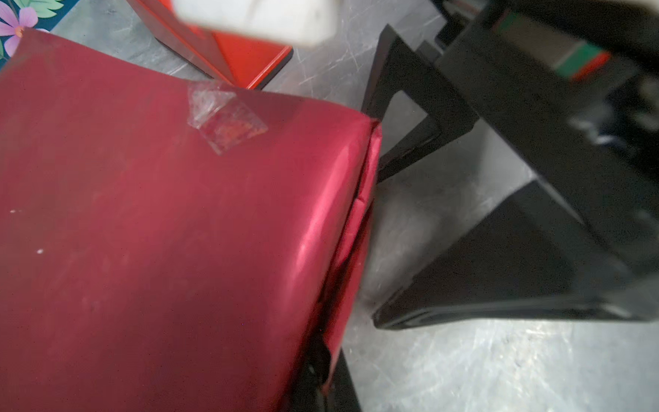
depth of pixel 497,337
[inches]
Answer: 4.7 inches
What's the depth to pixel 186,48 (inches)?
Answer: 8.2 inches
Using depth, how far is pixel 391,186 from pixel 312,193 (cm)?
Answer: 9.6 centimetres
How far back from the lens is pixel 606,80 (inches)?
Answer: 2.0 inches
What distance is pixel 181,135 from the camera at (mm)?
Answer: 93 millimetres
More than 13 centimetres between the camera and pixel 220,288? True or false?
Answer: False
